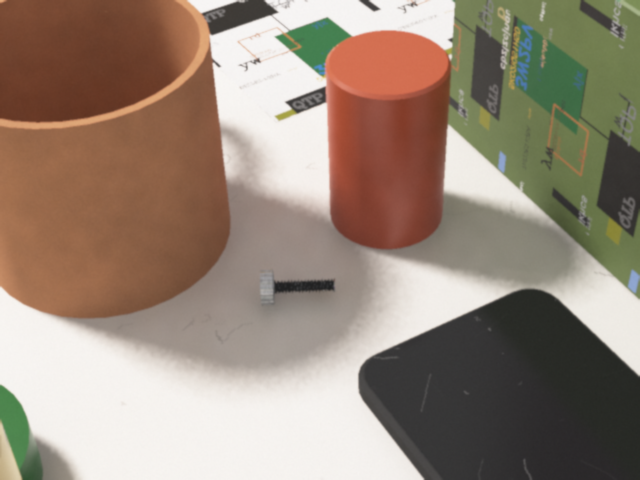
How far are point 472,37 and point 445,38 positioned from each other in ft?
0.300

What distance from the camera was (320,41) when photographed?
49.2 cm

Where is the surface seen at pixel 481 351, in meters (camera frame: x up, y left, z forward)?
(-0.035, -0.051, 0.337)

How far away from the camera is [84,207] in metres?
0.332

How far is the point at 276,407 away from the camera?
1.094ft

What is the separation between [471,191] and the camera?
40.9 centimetres

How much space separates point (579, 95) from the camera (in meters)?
0.353

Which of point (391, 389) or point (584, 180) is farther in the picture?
point (584, 180)

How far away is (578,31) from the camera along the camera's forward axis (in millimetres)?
342

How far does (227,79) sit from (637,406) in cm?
23.6

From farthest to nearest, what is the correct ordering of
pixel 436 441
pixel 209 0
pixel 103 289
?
pixel 209 0 → pixel 103 289 → pixel 436 441

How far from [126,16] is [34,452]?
0.160m

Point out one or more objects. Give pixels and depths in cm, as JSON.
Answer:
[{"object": "cylinder", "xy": [387, 137], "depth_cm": 35.1}]

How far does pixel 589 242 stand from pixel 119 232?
162mm

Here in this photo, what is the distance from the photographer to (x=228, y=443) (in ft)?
1.062

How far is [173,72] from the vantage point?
1.278ft

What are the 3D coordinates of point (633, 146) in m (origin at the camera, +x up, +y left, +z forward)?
(0.029, -0.098, 0.337)

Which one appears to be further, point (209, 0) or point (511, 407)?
point (209, 0)
